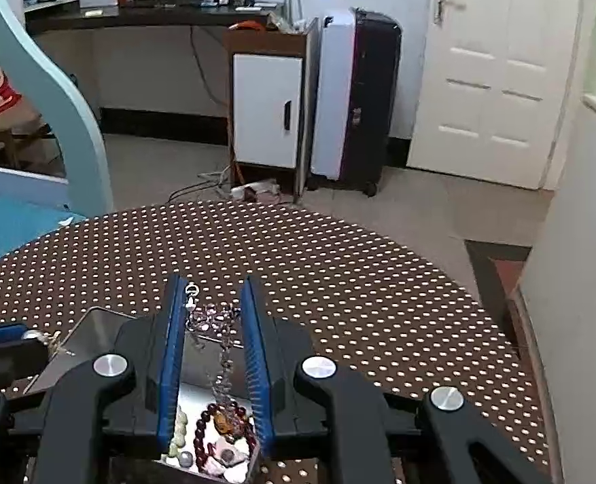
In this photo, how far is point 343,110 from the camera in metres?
1.68

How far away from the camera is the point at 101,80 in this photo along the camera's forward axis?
2.21 metres

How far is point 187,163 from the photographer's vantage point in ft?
6.83

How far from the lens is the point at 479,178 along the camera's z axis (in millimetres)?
2135

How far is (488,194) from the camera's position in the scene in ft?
6.70

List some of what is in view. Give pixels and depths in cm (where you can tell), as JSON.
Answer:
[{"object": "tin", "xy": [102, 324], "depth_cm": 27.8}, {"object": "dark red bracelet", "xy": [225, 419]}, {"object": "clear bead chain", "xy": [226, 342]}]

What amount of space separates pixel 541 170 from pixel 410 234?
3.284 ft

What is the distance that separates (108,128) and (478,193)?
219.7 cm

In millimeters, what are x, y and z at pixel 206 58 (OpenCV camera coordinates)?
(-467, -985, 2061)

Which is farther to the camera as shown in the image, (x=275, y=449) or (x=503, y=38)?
(x=503, y=38)

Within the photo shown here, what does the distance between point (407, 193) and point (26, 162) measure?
1820 millimetres

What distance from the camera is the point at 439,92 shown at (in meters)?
1.92

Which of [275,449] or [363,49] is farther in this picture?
[363,49]

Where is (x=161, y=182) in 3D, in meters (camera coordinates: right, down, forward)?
(-0.646, -0.277, 1.908)

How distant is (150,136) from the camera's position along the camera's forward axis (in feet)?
7.65

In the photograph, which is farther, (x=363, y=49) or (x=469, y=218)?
(x=469, y=218)

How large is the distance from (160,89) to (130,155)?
1.420ft

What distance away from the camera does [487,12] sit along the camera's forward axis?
5.364ft
